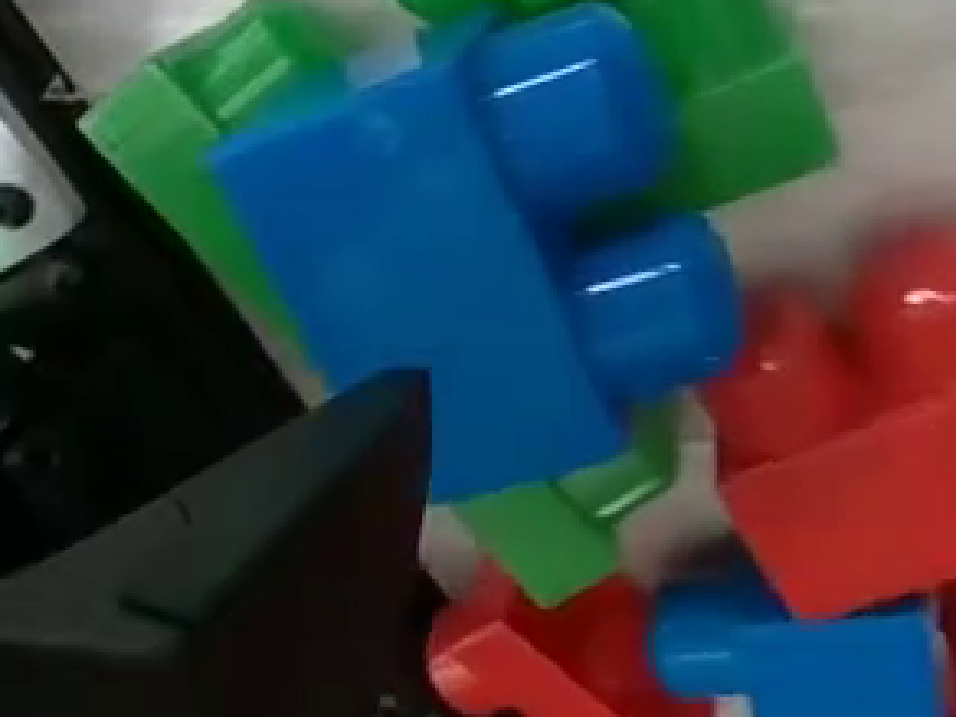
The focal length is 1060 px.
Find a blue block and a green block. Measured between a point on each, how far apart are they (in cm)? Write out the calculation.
Blue block: pixel (414, 191), depth: about 14.6 cm
Green block: pixel (545, 525), depth: about 20.3 cm
Difference in the image plane: about 6.4 cm
Depth difference = 20.3 - 14.6 = 5.7 cm
Total distance = sqrt(difference in the image plane^2 + depth difference^2) = sqrt(6.4^2 + 5.7^2) = 8.6 cm
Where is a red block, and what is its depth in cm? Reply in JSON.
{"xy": [551, 666], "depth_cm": 22.1}
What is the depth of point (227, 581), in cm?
6.4
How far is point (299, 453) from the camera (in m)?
0.08
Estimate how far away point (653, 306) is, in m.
0.15
